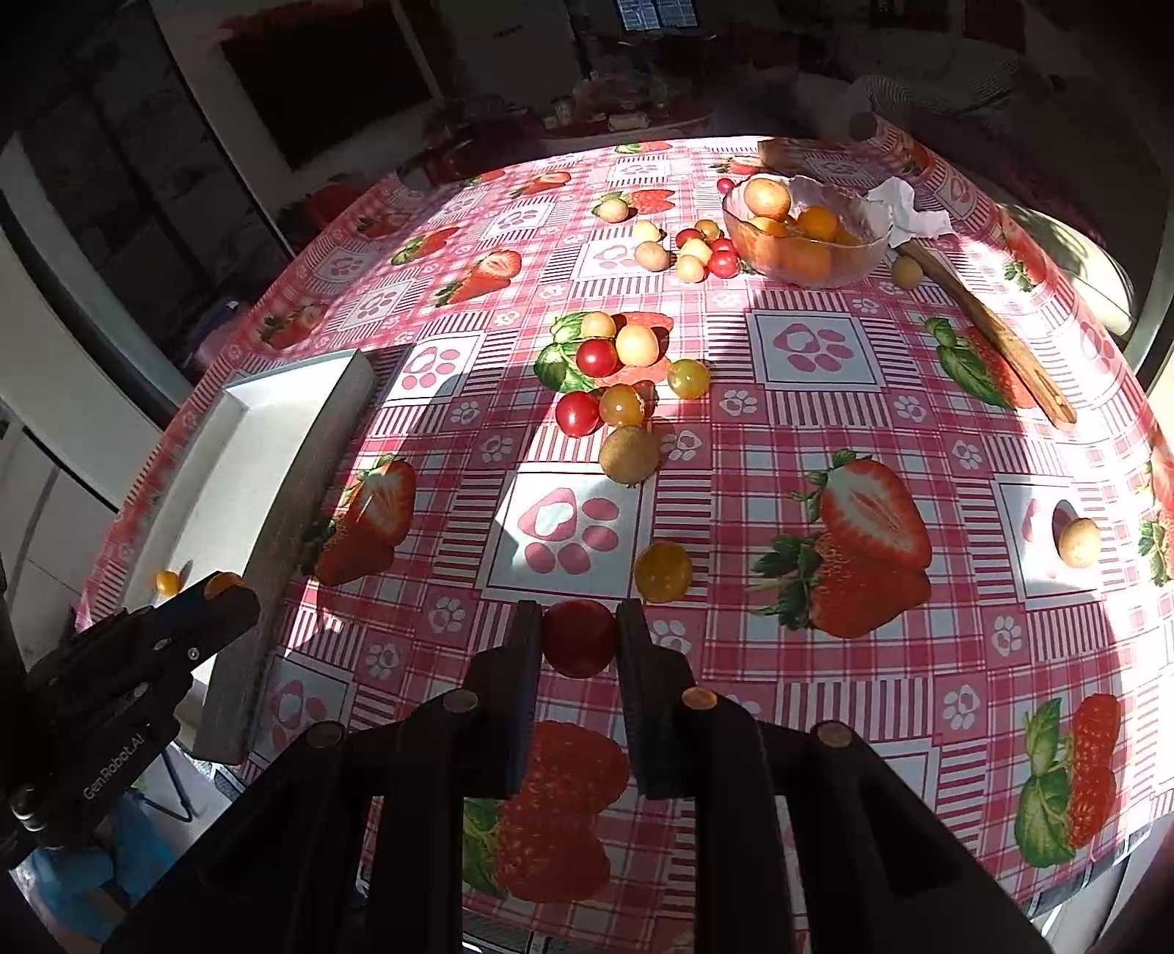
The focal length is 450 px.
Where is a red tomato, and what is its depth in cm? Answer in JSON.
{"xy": [580, 637], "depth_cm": 11.2}
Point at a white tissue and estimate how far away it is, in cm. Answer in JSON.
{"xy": [910, 223], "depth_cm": 23.9}
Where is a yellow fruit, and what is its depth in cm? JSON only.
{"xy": [764, 197], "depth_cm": 24.4}
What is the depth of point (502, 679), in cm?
8.7
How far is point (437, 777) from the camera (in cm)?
5.7
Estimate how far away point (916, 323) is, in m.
0.210
